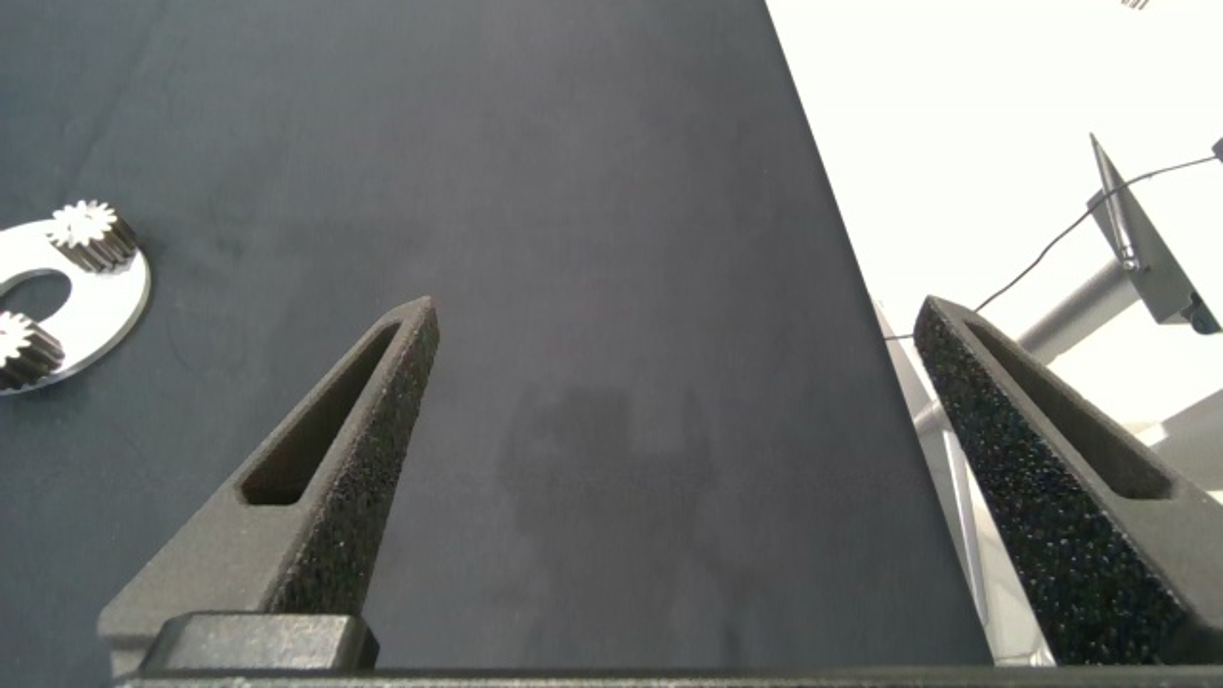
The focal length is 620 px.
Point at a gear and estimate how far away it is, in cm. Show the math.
Location: (90, 236)
Edges: (70, 258), (116, 212)
Size in pixels = sqrt((116 - 70)^2 + (258 - 212)^2) = 65 px
Actual size ≈ 4.2 cm
Depth = focal length * actual size / size in pixels = 620 * 4.2 / 65 = 40.1 cm
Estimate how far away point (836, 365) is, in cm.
44.1
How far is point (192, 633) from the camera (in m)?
0.060
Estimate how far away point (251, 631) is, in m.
0.061
